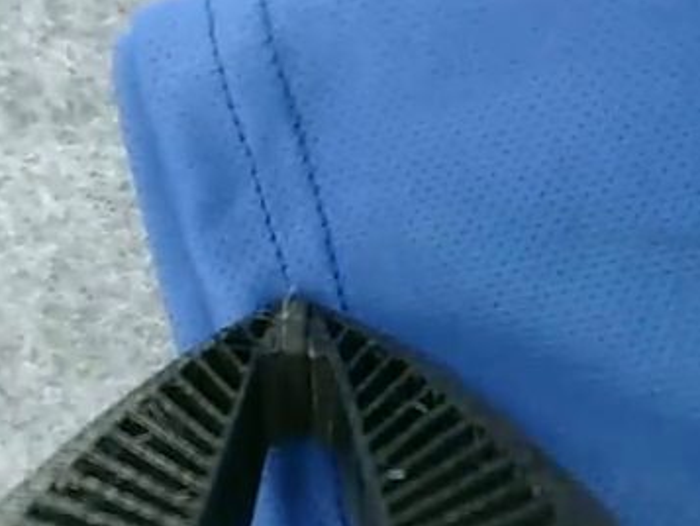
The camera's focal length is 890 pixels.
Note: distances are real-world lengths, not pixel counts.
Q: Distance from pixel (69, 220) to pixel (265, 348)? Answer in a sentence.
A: Pixel (69, 220) lies at a distance from pixel (265, 348) of about 0.040 meters.
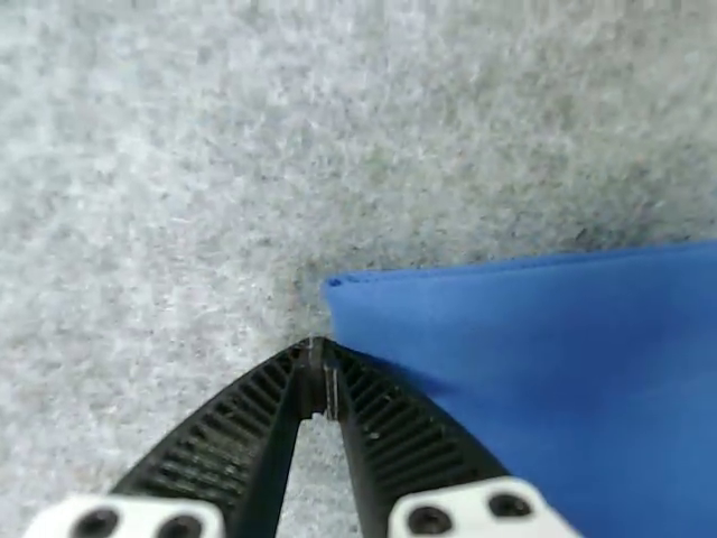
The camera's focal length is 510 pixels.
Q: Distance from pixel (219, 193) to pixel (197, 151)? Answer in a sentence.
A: Pixel (219, 193) lies at a distance from pixel (197, 151) of about 0.009 meters.
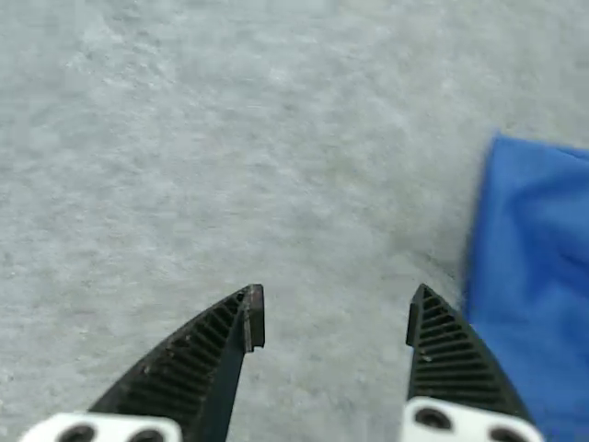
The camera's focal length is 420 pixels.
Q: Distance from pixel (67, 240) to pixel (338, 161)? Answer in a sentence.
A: Pixel (67, 240) lies at a distance from pixel (338, 161) of about 0.154 meters.
